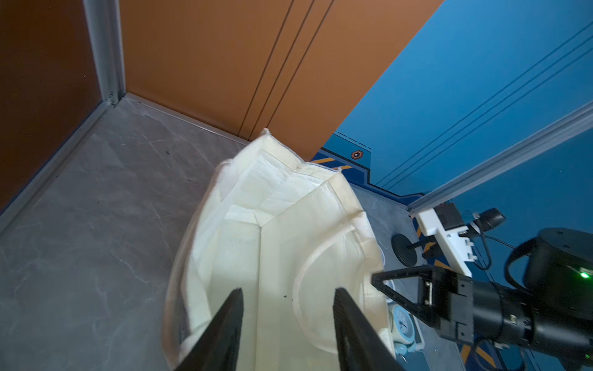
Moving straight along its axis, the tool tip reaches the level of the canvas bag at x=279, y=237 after 0.29 metres.
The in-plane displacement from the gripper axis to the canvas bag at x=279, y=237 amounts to 0.03 metres left and 0.21 metres down.
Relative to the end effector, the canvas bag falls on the left.
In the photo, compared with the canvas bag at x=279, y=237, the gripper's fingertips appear lower.
